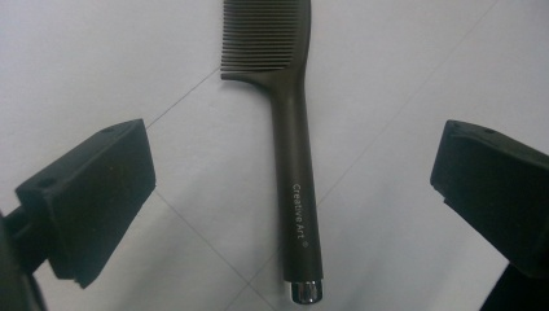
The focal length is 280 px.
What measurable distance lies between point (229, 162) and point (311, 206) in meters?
0.048

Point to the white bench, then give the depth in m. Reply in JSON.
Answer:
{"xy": [414, 78], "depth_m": 0.176}

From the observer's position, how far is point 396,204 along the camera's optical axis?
0.527ft

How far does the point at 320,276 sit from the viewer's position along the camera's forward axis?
130 millimetres

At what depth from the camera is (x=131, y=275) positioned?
0.133 meters

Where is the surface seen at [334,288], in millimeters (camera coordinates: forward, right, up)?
(147, 32, -70)

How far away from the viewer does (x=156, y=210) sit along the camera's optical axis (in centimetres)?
13.9

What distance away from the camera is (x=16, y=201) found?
0.427ft

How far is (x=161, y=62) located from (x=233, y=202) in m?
0.085

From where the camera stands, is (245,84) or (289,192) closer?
(289,192)

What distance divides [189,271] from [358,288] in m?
0.088

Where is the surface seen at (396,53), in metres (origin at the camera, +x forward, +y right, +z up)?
(0.177, 0.077, 0.065)

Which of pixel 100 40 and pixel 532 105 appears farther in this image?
pixel 532 105

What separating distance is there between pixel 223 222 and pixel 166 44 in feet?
0.333

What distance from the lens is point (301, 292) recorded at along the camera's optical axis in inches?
5.03

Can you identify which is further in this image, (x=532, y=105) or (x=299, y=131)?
(x=532, y=105)

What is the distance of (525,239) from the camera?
0.061 meters

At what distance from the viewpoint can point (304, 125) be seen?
14.7cm
